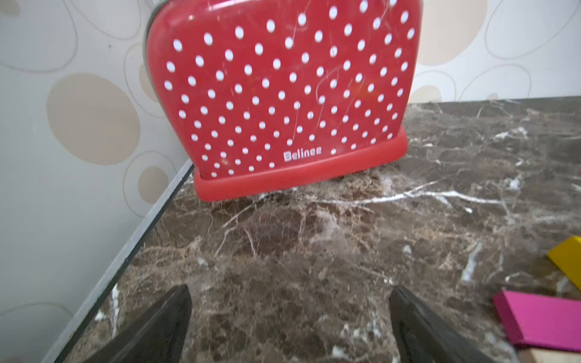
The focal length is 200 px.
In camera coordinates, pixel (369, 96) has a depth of 19.8 cm.
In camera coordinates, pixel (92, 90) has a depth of 25.3 cm.
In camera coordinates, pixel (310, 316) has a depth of 16.8 cm.
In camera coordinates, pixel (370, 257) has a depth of 19.3 cm.
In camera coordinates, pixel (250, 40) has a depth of 15.7 cm.
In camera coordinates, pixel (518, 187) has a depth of 22.0 cm.
